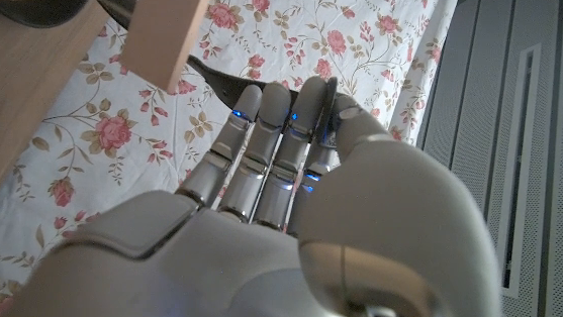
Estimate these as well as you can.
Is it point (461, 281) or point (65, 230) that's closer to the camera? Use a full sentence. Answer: Between point (461, 281) and point (65, 230), the lens is nearest to point (461, 281).
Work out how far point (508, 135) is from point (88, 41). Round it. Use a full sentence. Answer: The straight-line distance between point (508, 135) and point (88, 41) is 1.7 metres.
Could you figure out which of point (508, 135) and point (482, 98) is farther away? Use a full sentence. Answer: Measured from the camera, the farther of point (508, 135) and point (482, 98) is point (482, 98).
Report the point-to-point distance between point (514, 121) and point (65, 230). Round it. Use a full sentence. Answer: Point (65, 230) lies at a distance from point (514, 121) of about 1.8 metres.
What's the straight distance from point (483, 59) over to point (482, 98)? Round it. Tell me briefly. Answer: Straight-line distance, point (483, 59) to point (482, 98): 0.3 metres.
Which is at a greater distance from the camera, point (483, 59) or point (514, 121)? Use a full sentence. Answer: When point (483, 59) and point (514, 121) are compared by camera distance, the farther is point (483, 59).
